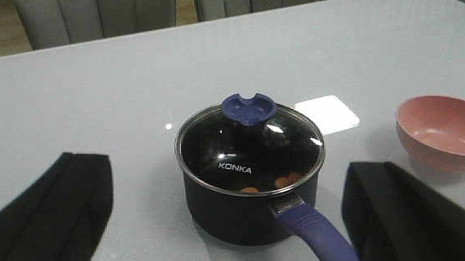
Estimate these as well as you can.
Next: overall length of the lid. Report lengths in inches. 6.5
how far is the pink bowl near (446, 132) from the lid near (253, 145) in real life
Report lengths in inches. 12.6
